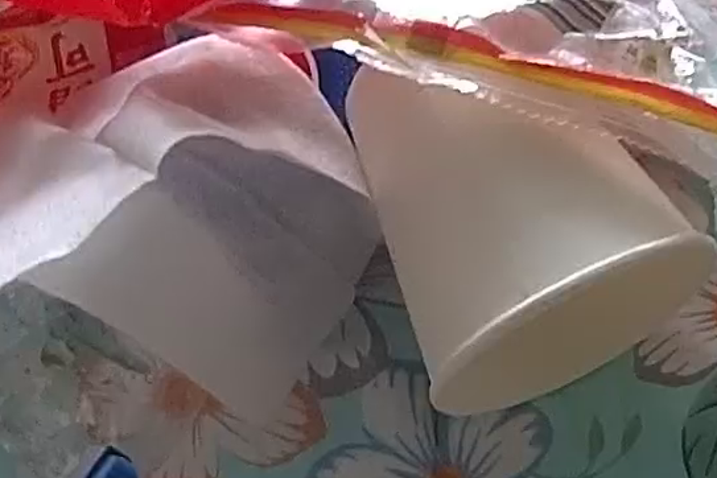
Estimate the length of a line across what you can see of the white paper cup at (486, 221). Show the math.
Physical size: about 6.2 cm
Edges: (389, 251), (646, 173)
Size in the image = sqrt((646 - 389)^2 + (251 - 173)^2) = 269 px
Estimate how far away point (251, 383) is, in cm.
19.4
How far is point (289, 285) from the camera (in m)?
0.199
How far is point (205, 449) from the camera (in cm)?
20.0
